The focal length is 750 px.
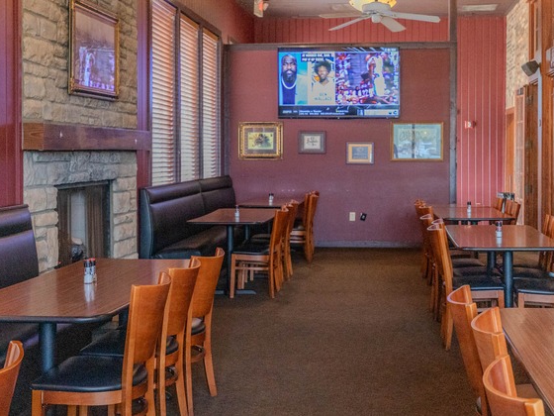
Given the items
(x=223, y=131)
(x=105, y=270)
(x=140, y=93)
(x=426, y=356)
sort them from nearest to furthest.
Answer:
1. (x=105, y=270)
2. (x=426, y=356)
3. (x=140, y=93)
4. (x=223, y=131)

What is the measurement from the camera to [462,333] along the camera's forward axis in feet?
8.23

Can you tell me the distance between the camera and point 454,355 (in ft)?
17.0

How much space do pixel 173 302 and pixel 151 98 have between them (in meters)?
4.49

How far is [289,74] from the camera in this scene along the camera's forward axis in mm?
11134

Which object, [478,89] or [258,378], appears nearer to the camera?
[258,378]

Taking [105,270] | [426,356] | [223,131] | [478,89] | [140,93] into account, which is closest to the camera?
[105,270]

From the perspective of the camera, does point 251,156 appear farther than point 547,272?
Yes

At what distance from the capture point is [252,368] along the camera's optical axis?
4834mm

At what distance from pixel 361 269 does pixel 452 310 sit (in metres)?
6.64

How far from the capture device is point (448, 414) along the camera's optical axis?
3990 millimetres

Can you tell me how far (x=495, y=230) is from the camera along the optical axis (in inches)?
243

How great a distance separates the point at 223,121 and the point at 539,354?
907 cm

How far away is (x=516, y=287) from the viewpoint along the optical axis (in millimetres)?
5213

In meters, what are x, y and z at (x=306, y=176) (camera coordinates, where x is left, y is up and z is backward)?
(-0.44, 0.47, -11.40)

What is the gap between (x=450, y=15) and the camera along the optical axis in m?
11.2

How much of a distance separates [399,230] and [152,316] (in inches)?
337

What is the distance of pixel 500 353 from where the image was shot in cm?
201

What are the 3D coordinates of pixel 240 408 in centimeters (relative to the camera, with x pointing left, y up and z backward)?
(20, -109, -408)

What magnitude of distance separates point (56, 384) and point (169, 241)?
4.59 metres

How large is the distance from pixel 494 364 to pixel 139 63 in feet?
19.7

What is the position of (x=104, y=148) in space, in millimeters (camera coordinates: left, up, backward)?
(1375, 477, -5954)
